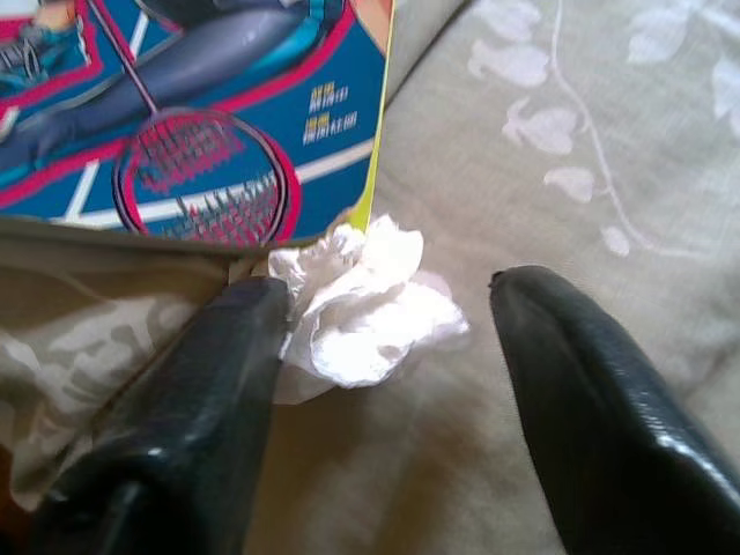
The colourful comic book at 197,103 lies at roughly 0.119 m from the camera.
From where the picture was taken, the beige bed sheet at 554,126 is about 0.143 m away.
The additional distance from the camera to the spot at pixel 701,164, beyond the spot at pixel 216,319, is 0.059 m.
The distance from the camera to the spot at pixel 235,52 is 0.125 m.
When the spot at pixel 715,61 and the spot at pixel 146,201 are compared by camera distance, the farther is the spot at pixel 715,61.
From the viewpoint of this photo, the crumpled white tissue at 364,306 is 0.103 m away.
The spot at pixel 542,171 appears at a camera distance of 0.137 m.
